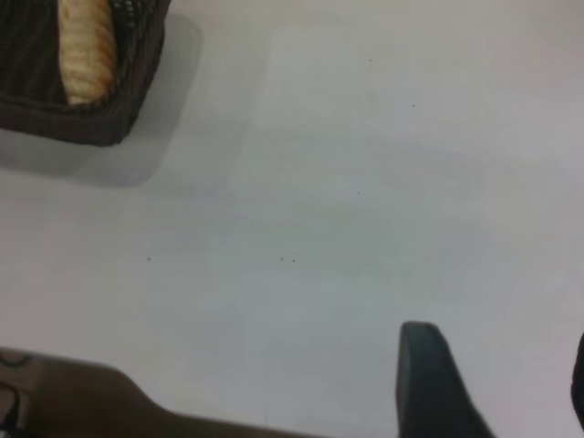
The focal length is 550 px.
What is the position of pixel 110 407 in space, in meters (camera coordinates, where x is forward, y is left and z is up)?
(0.400, 0.126, -0.131)

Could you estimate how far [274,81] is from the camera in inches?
20.73

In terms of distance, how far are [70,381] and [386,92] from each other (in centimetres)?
36.4

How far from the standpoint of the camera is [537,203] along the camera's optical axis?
1.546 feet

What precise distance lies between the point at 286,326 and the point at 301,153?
0.157 meters

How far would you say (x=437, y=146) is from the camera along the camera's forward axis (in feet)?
1.626

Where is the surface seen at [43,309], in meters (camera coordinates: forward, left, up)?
(0.429, 0.187, -0.066)

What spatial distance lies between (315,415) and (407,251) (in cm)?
14.9

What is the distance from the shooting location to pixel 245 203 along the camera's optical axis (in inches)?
18.50

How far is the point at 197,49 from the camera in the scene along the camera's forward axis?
0.543 m

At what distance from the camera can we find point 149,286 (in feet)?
1.435

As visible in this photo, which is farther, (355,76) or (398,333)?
(355,76)

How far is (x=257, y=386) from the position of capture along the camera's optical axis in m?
0.404

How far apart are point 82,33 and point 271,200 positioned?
0.200 metres

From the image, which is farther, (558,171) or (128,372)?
(558,171)

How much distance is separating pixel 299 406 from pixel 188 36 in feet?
1.198

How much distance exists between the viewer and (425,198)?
473mm

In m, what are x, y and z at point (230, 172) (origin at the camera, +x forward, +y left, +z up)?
(0.483, 0.049, 0.044)

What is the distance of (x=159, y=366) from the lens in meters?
0.410

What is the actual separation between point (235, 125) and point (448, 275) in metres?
0.227

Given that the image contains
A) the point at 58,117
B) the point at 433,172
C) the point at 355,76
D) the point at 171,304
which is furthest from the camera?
the point at 355,76

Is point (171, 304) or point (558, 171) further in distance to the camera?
point (558, 171)

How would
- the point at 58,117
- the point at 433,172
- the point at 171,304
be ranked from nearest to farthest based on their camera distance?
the point at 58,117, the point at 171,304, the point at 433,172
